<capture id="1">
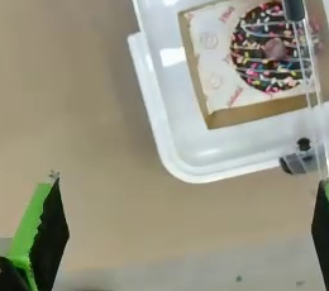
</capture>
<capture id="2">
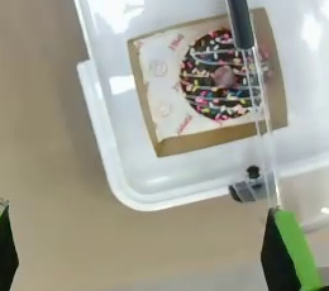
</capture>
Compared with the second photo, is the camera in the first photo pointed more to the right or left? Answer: left
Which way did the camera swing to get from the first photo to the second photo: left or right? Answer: right
